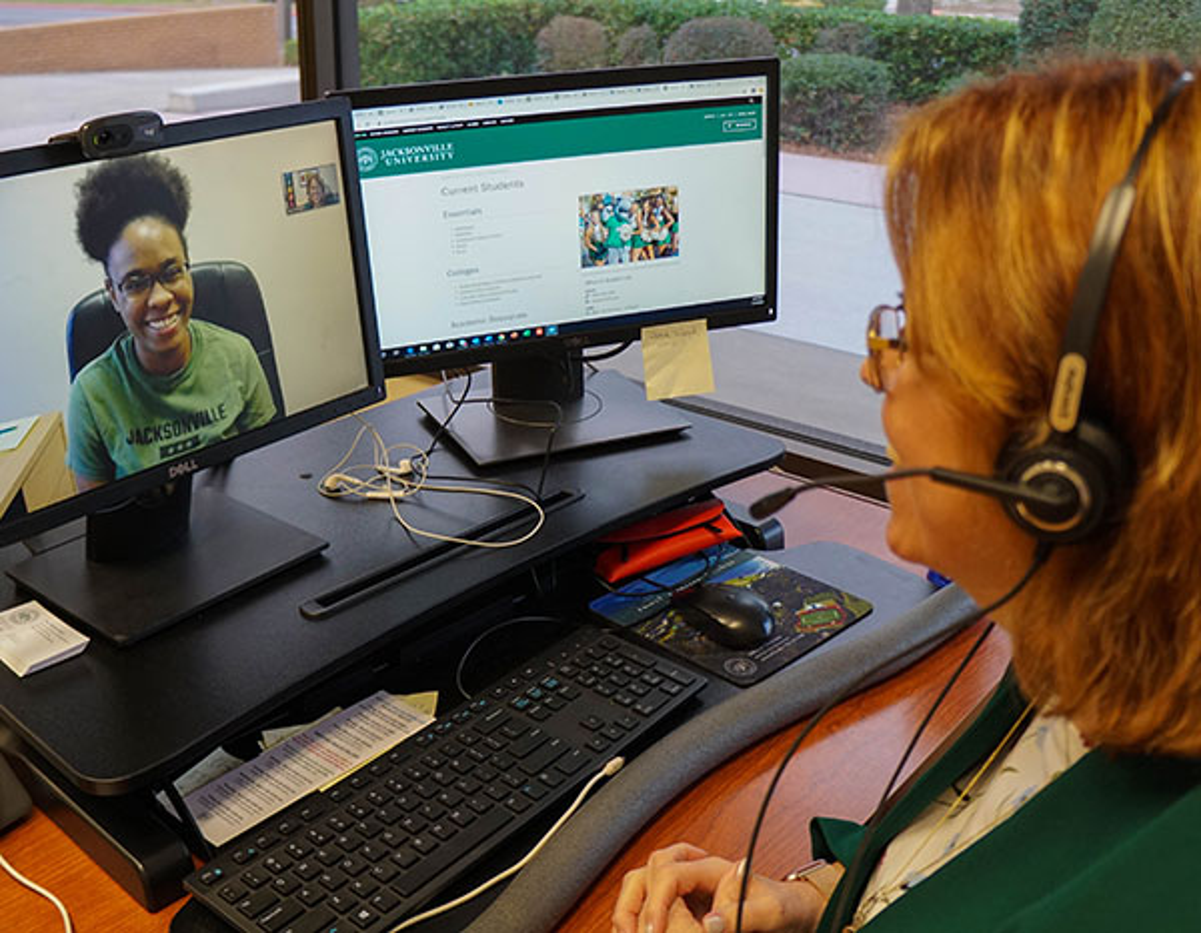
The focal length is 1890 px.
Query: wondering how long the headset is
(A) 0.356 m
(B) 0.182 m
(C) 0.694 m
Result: B
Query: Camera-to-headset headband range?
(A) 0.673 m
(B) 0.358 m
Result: A
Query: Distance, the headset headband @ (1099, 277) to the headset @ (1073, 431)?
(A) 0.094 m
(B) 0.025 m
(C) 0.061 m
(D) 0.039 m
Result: C
